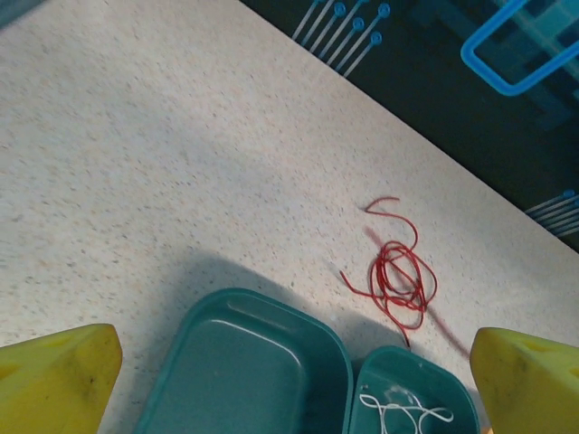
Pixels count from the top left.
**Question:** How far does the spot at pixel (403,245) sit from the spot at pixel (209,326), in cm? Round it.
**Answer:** About 31 cm.

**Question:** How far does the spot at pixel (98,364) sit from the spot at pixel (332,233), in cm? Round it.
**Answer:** About 39 cm.

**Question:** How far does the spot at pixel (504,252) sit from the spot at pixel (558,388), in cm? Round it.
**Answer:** About 68 cm.

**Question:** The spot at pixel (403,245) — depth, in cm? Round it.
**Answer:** About 52 cm.

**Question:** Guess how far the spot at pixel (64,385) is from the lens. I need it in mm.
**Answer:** About 74 mm.

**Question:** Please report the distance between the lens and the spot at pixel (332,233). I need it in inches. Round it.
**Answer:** About 18 in.

